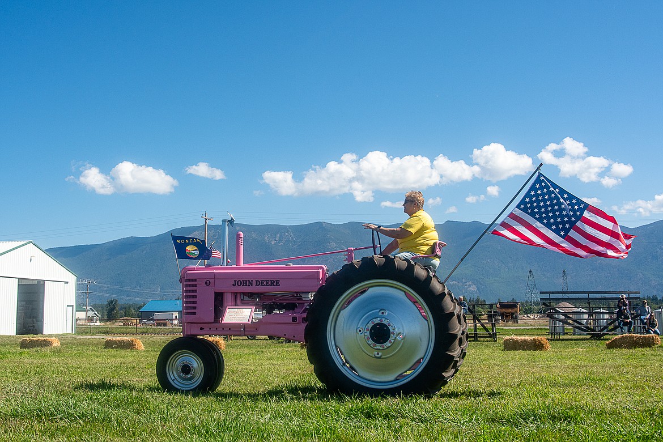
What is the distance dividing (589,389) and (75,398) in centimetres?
504

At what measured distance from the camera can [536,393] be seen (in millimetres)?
5391

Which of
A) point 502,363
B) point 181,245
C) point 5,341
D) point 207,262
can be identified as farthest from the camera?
point 5,341

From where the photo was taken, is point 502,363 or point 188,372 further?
point 502,363

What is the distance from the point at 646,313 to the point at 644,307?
22cm

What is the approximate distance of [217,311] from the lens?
6.62 metres

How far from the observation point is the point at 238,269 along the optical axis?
262 inches

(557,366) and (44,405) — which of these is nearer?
(44,405)

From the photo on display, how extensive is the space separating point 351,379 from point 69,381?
3766 mm

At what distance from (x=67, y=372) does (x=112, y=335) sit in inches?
1084

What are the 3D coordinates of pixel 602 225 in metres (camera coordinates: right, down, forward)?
(4.13, 0.07, 8.76)

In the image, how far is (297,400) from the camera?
5.25 metres

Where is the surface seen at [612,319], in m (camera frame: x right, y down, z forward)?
(12.16, 4.25, 24.83)

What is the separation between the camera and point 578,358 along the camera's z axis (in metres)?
11.5

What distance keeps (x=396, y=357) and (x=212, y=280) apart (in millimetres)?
2346

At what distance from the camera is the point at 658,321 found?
2627 centimetres

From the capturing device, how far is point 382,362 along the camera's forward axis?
558 cm

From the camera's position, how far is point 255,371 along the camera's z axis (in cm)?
900

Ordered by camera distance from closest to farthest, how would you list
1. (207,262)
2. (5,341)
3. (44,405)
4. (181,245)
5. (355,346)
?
(44,405)
(355,346)
(207,262)
(181,245)
(5,341)

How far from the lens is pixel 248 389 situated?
258 inches

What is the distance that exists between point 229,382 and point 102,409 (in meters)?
2.96

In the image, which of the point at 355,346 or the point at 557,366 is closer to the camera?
the point at 355,346

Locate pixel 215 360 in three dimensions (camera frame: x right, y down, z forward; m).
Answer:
(-1.27, 1.53, 6.29)
